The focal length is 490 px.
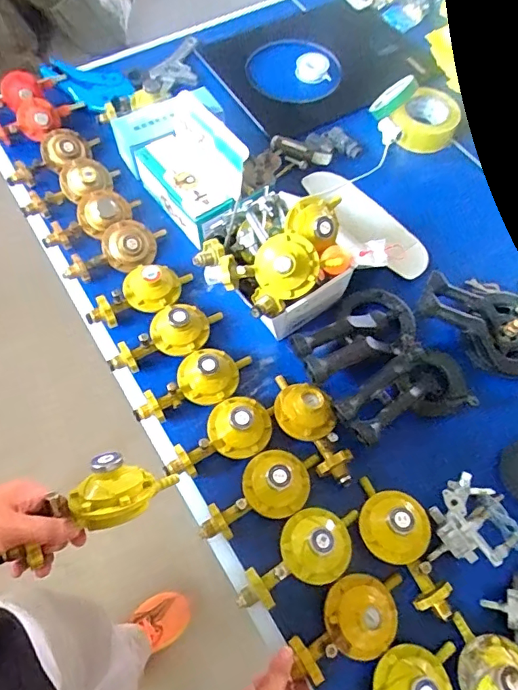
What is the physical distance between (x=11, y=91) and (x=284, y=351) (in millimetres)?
785

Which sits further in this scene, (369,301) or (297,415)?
(369,301)

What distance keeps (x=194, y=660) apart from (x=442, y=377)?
3.087 feet

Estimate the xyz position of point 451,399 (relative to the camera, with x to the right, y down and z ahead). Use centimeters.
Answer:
(27.6, 7.8, 69.7)

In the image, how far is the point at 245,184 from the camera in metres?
0.786

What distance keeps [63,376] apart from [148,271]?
1.129m

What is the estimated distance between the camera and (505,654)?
52.5 cm

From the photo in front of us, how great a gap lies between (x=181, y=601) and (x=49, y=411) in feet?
2.608

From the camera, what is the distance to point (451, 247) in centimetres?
92.3

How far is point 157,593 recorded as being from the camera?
1.246 meters

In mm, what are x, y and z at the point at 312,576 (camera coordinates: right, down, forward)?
(62, 270, 567)

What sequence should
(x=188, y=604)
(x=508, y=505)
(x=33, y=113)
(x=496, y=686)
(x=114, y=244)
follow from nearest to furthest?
(x=496, y=686) → (x=508, y=505) → (x=114, y=244) → (x=33, y=113) → (x=188, y=604)

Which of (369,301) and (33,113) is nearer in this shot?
(369,301)

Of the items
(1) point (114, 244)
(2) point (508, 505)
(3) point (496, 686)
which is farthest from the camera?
(1) point (114, 244)

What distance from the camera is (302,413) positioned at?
2.102ft

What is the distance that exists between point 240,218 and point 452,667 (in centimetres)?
63.4

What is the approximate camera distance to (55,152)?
0.866 meters

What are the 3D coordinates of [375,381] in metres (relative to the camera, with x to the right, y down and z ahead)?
(0.159, 0.049, 0.660)

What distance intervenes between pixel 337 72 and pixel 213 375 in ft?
2.703

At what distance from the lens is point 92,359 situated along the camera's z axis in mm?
1741

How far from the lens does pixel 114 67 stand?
1.047m

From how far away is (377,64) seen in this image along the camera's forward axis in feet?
3.648
